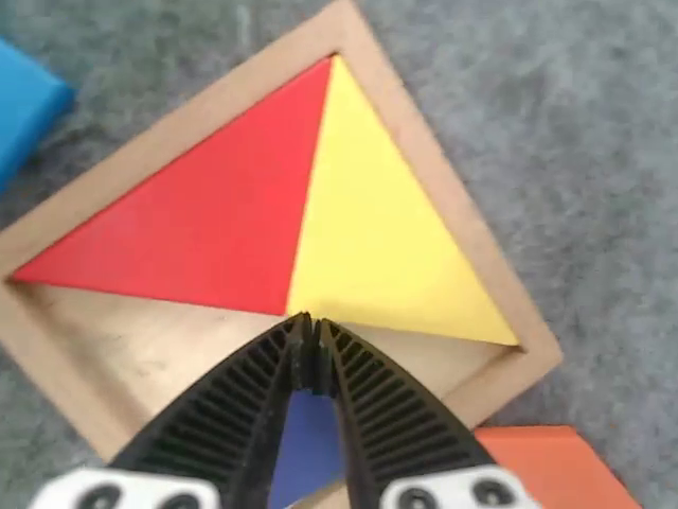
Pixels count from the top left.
Find the difference in distance from the camera, the spot at (303, 181) versus the spot at (403, 409). (in cm)
3.5 cm
Please report the distance between the lens and the spot at (255, 134). (in cm)
12.3 cm
How far is it from the spot at (403, 409) over to the spot at (92, 302) (cm)?
9.0 cm
